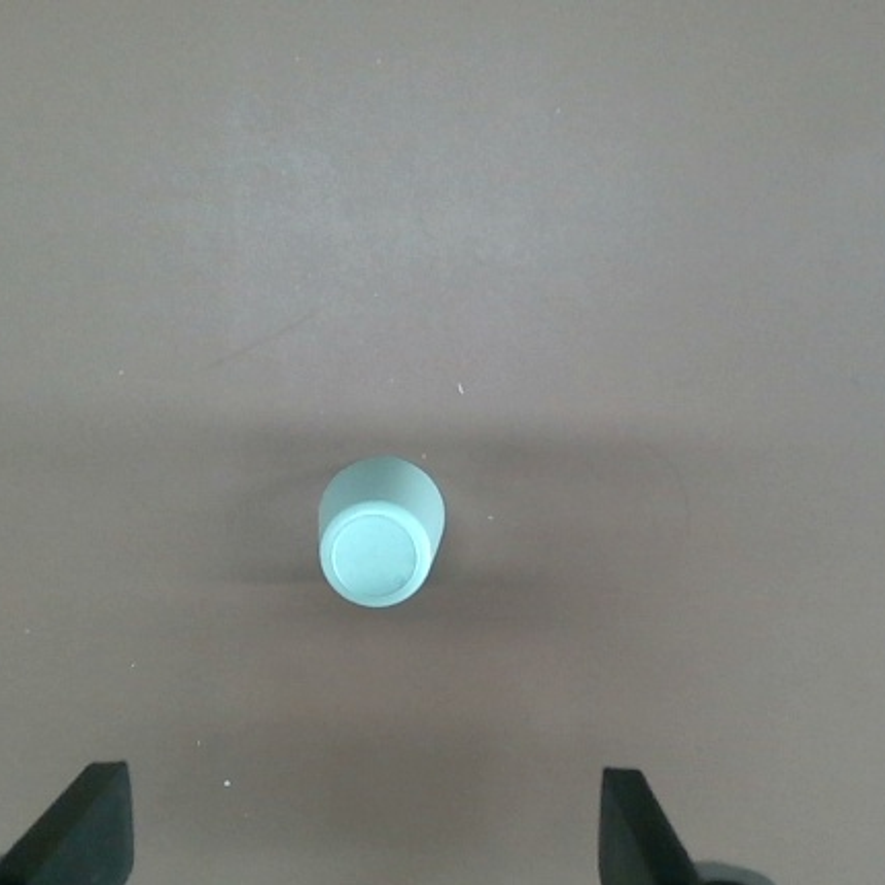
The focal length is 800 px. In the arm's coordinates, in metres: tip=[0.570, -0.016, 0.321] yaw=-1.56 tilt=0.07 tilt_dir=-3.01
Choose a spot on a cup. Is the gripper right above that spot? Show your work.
Cup: at (377, 534)
Going straight down, the gripper lands at: (396, 527)
Offset right in the picture ≈ -0.009 m
Offset up in the picture ≈ -0.003 m
Picture right, in the arm's axes = (cos(yaw), sin(yaw)) = (cos(-1.56), sin(-1.56)) = (0.011, -1.000)
Picture up, in the arm's axes = (-sin(yaw), cos(yaw)) = (1.000, 0.011)
Move = offset right × picture right + offset up × picture up = -0.009 × (0.011, -1.000) + (-0.003) × (1.000, 0.011) = (-0.003, 0.009) m
Target = tip + move = (0.570, -0.016) + (-0.003, 0.009) = (0.567, -0.007) m
Length of the move = √((-0.003)² + 0.009²) = 0.009 m
Lined up (within 0.02 m)? 0.009 < 0.02, so yes
